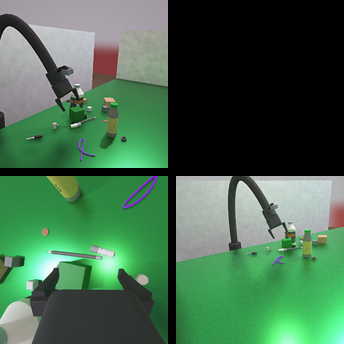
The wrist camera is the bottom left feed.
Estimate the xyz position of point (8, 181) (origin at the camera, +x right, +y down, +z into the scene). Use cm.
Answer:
(-22.1, -22.9, 31.8)

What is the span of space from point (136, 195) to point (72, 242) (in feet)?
0.536

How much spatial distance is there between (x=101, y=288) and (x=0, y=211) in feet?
1.192

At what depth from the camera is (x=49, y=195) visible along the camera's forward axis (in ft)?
0.907

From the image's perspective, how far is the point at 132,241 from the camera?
0.219m

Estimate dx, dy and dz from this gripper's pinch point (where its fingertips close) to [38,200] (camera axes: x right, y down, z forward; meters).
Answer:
(-0.125, -0.173, 0.130)

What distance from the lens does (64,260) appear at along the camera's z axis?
0.264 m

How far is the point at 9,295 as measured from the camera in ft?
1.032

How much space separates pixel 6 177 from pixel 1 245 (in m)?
0.198

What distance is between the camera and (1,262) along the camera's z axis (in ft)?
1.034

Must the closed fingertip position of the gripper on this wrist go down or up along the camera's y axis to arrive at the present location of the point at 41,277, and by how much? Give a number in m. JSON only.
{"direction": "down", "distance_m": 0.027}

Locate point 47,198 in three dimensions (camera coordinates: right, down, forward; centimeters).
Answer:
(-9.3, -15.7, 27.8)

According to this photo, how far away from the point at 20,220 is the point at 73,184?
18.4 cm

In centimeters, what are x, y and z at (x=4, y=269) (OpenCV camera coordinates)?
(-22.5, 2.8, 30.9)

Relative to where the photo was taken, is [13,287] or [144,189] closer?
[144,189]

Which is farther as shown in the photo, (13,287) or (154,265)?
(13,287)

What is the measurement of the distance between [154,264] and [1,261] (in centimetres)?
38.9

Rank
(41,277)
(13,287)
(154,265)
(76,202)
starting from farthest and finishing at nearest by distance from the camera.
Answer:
(13,287) → (41,277) → (76,202) → (154,265)

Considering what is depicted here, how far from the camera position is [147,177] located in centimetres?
21.2

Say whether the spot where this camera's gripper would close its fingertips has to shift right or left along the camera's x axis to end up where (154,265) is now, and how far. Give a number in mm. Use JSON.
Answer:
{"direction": "right", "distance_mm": 127}

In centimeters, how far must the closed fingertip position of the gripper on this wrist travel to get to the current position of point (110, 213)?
14.9

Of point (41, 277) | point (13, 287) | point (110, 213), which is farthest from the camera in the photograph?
point (13, 287)

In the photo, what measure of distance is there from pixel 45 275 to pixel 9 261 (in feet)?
0.332

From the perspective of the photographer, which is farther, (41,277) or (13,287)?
(13,287)

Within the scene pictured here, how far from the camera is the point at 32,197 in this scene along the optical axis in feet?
0.959

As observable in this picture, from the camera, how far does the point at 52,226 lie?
0.273 m

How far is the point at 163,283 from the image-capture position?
0.667 ft
